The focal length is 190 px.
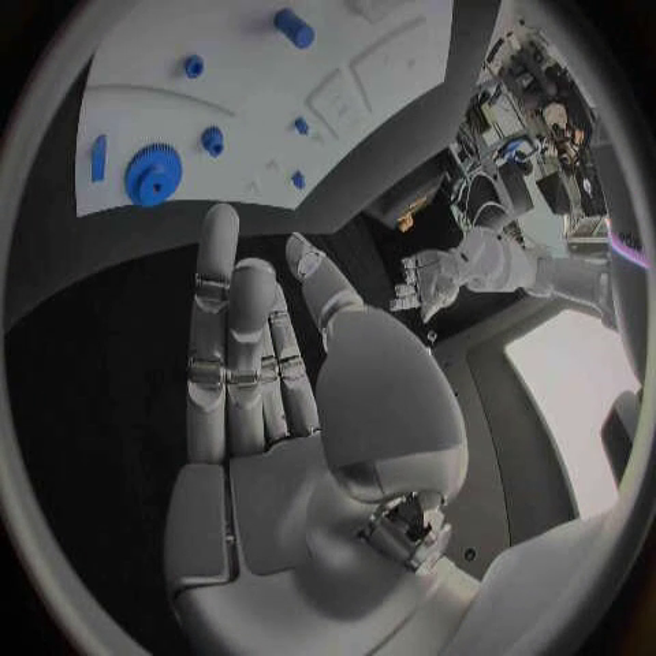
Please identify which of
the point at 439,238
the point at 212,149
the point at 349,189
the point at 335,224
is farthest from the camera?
the point at 439,238

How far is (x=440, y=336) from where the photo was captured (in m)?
2.548

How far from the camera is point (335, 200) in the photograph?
1.531 ft

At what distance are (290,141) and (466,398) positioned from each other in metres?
2.257

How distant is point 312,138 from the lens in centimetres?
20.9

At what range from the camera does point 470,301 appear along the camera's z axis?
2134 millimetres

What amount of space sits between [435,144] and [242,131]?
1.885 feet

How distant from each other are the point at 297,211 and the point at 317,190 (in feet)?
0.212

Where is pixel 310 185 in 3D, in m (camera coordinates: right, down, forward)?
(-0.023, -0.226, 0.320)

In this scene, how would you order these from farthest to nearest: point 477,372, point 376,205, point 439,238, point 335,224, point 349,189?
1. point 439,238
2. point 477,372
3. point 376,205
4. point 335,224
5. point 349,189

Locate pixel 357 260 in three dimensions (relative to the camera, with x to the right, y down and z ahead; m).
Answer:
(0.357, -0.567, 1.830)

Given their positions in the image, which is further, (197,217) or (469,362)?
(469,362)

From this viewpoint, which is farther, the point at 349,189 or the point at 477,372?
the point at 477,372

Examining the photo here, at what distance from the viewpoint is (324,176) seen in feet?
1.092

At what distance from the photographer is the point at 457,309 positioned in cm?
228.3

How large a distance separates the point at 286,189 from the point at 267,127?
0.134 m

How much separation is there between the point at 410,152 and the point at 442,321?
2639mm

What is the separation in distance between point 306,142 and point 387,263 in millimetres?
2827

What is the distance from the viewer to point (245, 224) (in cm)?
32.2

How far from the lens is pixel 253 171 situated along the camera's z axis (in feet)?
0.674

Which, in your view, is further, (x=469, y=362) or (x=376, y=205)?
(x=469, y=362)

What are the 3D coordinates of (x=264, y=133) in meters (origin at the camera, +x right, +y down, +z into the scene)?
(-0.067, -0.181, 0.160)

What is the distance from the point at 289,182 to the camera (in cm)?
27.4
